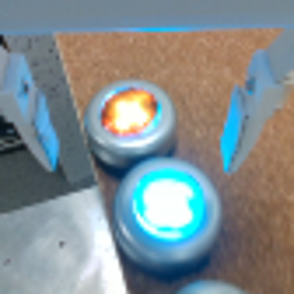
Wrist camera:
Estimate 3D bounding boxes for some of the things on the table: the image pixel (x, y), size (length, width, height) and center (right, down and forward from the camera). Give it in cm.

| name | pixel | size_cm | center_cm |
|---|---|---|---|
| round silver canister | [155, 257] | [6.9, 6.7, 4.1] | [1.4, 4.8, 24.0] |
| round silver canister | [159, 138] | [6.6, 6.5, 4.0] | [-1.2, -1.2, 28.0] |

